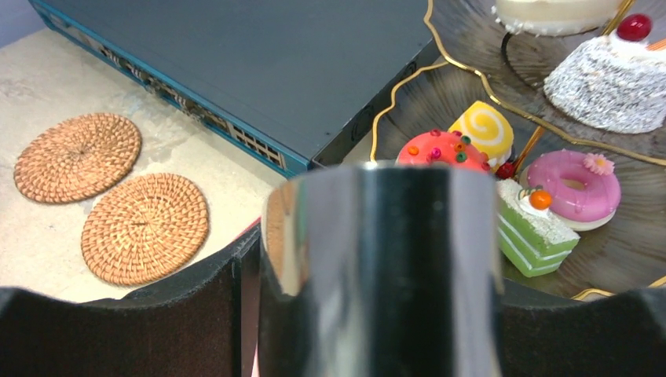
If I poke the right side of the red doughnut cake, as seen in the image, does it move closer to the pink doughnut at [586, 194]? no
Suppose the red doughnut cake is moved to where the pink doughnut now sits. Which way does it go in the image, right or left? right
